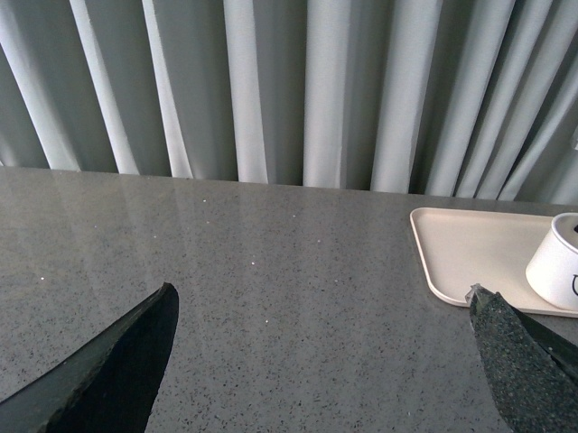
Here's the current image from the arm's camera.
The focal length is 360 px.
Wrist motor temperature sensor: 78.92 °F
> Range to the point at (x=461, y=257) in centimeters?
Roughly 50.9 centimetres
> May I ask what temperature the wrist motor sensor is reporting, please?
The wrist motor sensor is reporting 78.92 °F.
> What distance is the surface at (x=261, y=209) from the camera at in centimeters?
Roughly 62.1 centimetres
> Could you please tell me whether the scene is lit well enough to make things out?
Yes, the lighting is even and bright enough to see the main things clearly.
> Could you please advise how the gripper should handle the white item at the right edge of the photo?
It would be best to approach slowly and hold it gently but securely, keeping it upright in case it is breakable or has something inside.
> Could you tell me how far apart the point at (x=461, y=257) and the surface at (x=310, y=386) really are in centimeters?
Roughly 30.1 centimetres
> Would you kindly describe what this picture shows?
A speckled grey surface stands before a grey curtain with pale vertical folds, with a white rounded item on a pale pink tray at the right and two dark gripper fingers reaching in from the lower edges.
